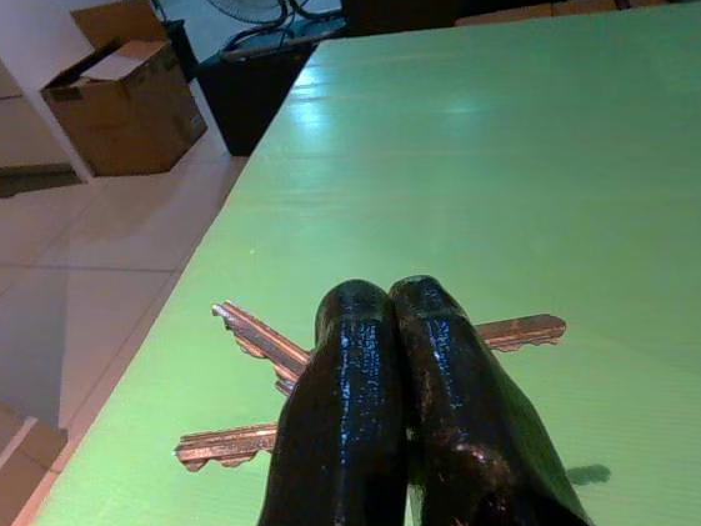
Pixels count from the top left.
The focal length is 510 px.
Q1. Guess how far the spot at [515, 337] is from the lens. (Unit: centimetres)
A1. 12 centimeters

Q2. How far does the spot at [515, 337] sit from the spot at [394, 231] (centimetres)?
A2. 22 centimeters

Q3. Can you tell me which is farther away, the spot at [84, 396] or the spot at [419, 81]?
A3. The spot at [84, 396]

Q4. dist the spot at [379, 83] to the spot at [333, 50] (centimetres)?
A4. 13 centimeters

Q5. For the spot at [333, 50] and the spot at [406, 386], which is farther from the camera?
A5. The spot at [333, 50]

Q6. How far away does the spot at [379, 83] sit from the point where this was shot (centimetres)?
A6. 51 centimeters

